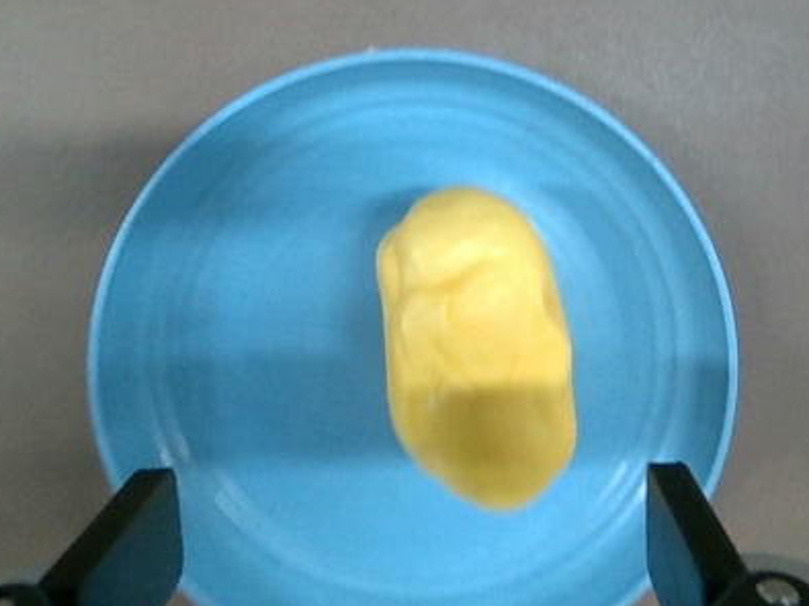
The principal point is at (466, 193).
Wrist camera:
**Along the camera's axes (x right, y down, z forward), how many inches is the lumpy yellow-orange potato from the gripper's fingertips in x, in y, and in z? Make each value positive if it lies on that axis's positive side of the fingertips.**
(0.6, -0.8, 1.9)

